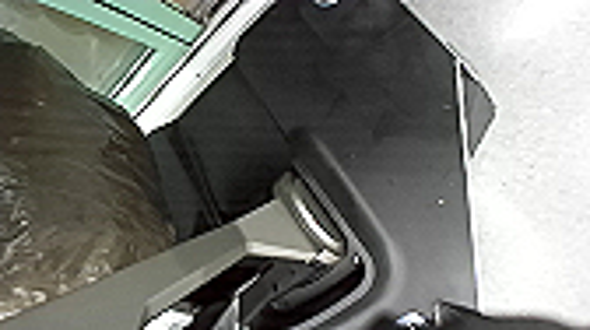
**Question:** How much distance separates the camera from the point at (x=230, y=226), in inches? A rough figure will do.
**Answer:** The point at (x=230, y=226) sits about 11 in away.

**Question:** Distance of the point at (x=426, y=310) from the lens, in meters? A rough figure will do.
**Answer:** Roughly 0.36 m.

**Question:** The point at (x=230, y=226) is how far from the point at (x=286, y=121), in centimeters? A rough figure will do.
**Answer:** Estimated: 23 cm.

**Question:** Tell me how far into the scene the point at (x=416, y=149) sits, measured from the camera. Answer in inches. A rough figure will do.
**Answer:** 15 in, roughly.

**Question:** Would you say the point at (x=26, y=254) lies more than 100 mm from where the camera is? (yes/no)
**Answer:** Yes

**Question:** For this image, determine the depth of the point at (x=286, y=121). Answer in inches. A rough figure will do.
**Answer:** It's roughly 18 in from the lens.

